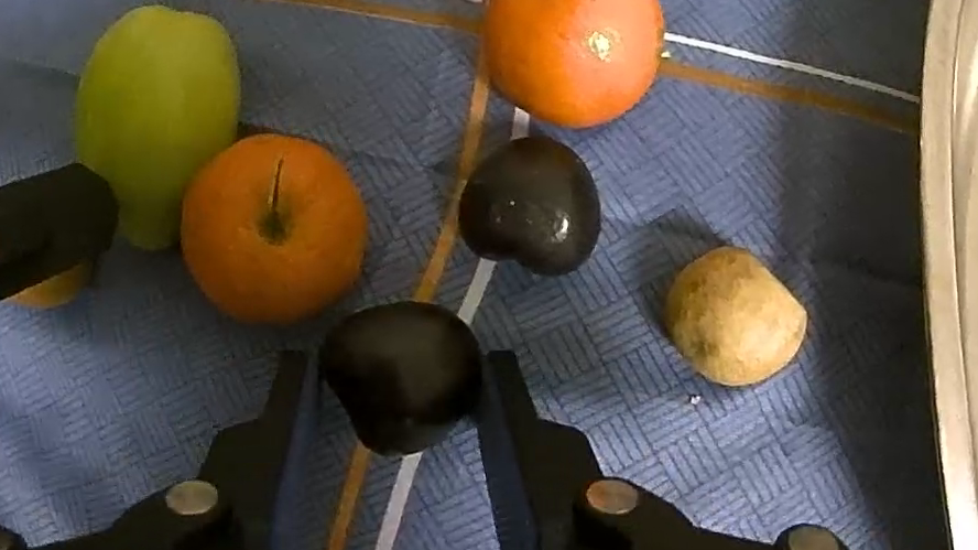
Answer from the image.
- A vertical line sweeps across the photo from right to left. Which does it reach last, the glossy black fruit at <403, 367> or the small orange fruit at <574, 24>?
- the glossy black fruit
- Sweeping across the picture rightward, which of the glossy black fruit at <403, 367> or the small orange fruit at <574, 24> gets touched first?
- the glossy black fruit
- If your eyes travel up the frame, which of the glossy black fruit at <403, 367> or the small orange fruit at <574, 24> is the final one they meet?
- the small orange fruit
